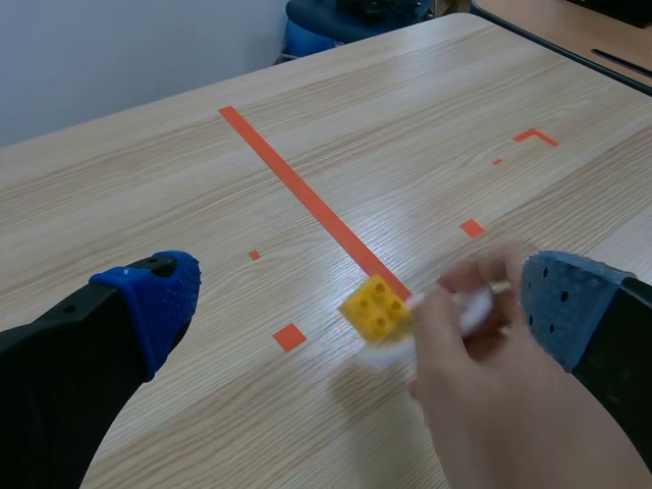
Depth of pixel (292,305) from the viewer? (Unit: cm) Just the number. 34
Say how far pixel (581,241) is from pixel (262,51). (Unit: cm) Just the number. 162
What's the distance from my viewpoint to pixel (581,241)? (Unit: cm) Just the number. 40
Pixel (262,51) is how far from the camera? (Unit: cm) Just the number. 167
